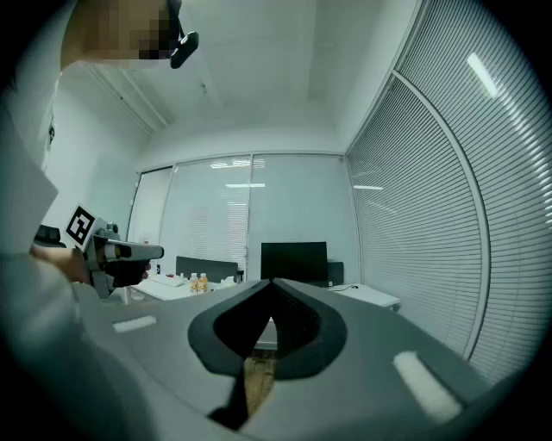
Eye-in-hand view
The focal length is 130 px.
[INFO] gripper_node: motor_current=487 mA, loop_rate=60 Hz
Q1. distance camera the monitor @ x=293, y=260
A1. roughly 3.8 feet

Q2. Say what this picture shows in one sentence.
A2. A fisheye view from a gripper camera shows a bright office room with glass partitions, desks with a dark monitor, and a person at the left holding a device with a square black-and-white marker on it.

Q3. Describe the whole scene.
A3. The camera looks out over a gripper's dark jaws into a white-walled room with glass partitions and horizontal blinds on the right. White desks stand toward the back, with a dark screen and some small orange bottles. At the left, a person in light clothing holds a grey device carrying a square marker.

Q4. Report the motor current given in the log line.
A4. The motor current is 487 mA.

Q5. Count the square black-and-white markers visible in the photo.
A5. One marker.

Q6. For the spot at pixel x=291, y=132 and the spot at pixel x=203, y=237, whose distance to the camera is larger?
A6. the spot at pixel x=291, y=132

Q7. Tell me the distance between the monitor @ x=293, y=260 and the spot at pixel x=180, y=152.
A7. roughly 7.5 feet

